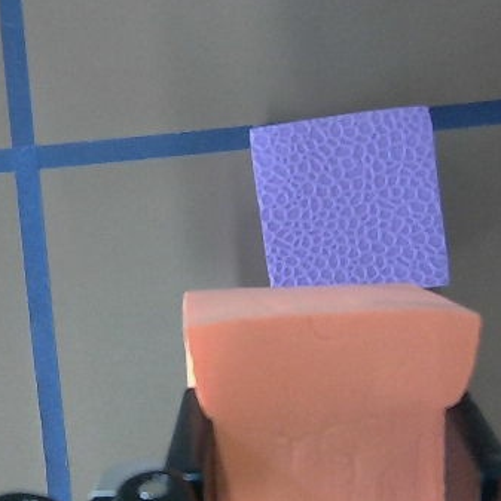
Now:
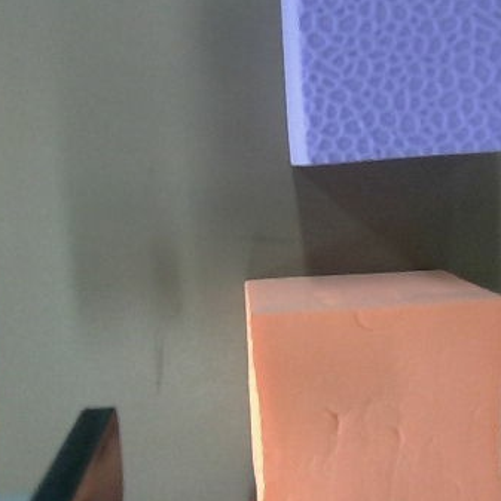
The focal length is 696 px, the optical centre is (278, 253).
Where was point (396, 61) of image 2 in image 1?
[329, 233]
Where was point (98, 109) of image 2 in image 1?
[138, 253]
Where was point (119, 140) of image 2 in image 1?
[154, 275]
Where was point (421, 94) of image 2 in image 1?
[347, 253]
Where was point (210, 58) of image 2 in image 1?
[216, 212]
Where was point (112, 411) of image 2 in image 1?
on the gripper
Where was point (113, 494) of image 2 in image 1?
on the gripper
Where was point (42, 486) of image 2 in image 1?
on the gripper
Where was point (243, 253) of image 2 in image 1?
hidden
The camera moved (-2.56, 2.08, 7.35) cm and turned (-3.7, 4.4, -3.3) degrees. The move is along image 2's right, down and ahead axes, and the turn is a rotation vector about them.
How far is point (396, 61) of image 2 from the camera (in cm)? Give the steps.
Same point in image 1: (329, 233)
Lens distortion: small
With the camera's turn undone = (329, 233) rotated by (3.7, -4.4, 3.3) degrees = (278, 189)
Shift in y = 189 − 61 = 128 px
Pixels from centre = 189 − 253 = -64 px
Depth = (focal length × move down − pixels from centre × move ahead) / shift = (696 × 2.08 − (-64) × 7.35) / 128 = (1447.68 − (-470.4)) / 128 = 1918.08 / 128 = 15.0 cm
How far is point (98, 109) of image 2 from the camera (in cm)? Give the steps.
Same point in image 1: (138, 253)
Lens distortion: small
With the camera's turn undone = (138, 253) rotated by (3.7, -4.4, 3.3) degrees = (83, 198)
Shift in y = 198 − 109 = 89 px
Pixels from centre = 198 − 253 = -55 px
Depth = (focal length × move down − pixels from centre × move ahead) / shift = (696 × 2.08 − (-55) × 7.35) / 89 = (1447.68 − (-404.25)) / 89 = 1851.93 / 89 = 20.8 cm
